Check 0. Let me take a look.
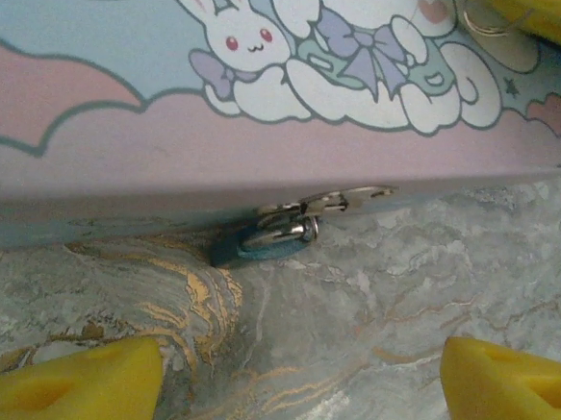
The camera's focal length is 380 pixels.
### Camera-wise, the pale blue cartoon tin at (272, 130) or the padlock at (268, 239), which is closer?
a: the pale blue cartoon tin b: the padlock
a

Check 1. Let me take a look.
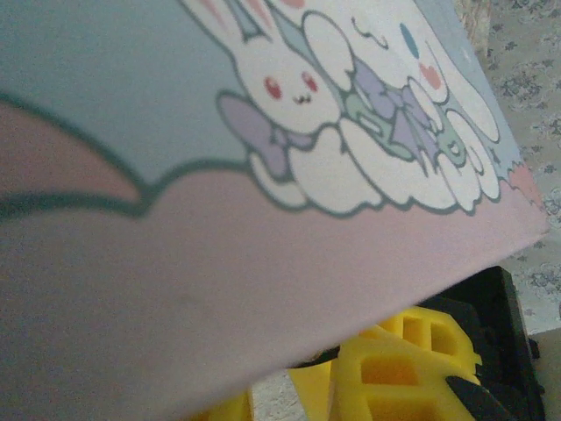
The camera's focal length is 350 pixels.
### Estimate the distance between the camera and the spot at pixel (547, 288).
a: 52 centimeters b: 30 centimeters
a

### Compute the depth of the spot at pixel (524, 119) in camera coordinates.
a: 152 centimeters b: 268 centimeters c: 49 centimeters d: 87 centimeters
c

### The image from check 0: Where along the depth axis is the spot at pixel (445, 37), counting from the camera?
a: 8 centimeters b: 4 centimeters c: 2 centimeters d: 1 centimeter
a

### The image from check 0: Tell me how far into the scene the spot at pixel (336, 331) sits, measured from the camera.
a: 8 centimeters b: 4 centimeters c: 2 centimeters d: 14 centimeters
d

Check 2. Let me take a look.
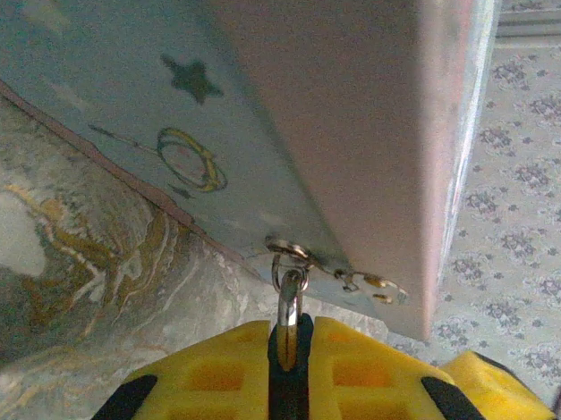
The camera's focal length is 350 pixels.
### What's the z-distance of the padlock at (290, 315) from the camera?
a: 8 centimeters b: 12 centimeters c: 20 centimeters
a

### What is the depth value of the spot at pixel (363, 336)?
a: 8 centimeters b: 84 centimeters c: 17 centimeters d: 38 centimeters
a

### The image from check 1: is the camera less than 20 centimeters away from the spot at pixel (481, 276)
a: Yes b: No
a

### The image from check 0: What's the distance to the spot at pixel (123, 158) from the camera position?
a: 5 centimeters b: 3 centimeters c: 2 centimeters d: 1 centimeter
a

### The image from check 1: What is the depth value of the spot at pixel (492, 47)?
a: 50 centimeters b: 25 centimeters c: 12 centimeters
a

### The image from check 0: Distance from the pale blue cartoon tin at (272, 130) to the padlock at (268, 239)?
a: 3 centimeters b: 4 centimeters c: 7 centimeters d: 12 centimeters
b

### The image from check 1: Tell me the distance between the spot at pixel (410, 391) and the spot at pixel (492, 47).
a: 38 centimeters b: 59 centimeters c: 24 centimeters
b

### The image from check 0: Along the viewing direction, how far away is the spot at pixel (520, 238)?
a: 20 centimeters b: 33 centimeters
a

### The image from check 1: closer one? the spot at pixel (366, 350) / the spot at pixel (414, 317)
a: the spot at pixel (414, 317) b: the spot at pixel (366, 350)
b

